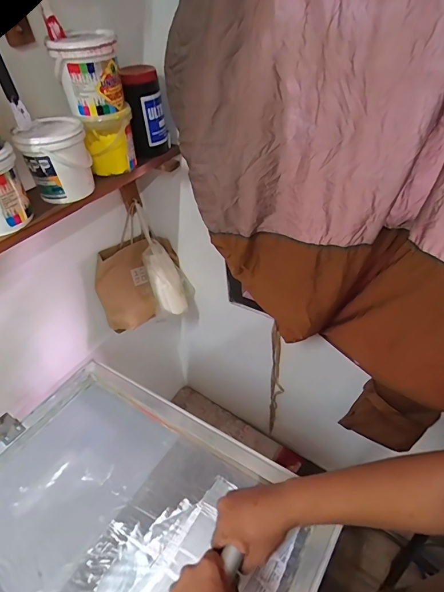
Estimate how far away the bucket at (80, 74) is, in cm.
71.1
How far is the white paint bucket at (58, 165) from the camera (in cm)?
70.7
